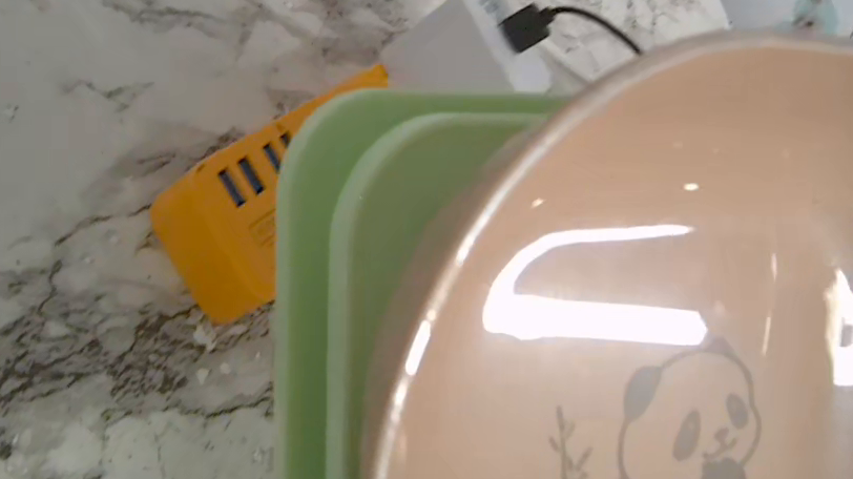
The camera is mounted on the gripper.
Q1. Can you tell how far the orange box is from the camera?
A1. About 22.5 cm

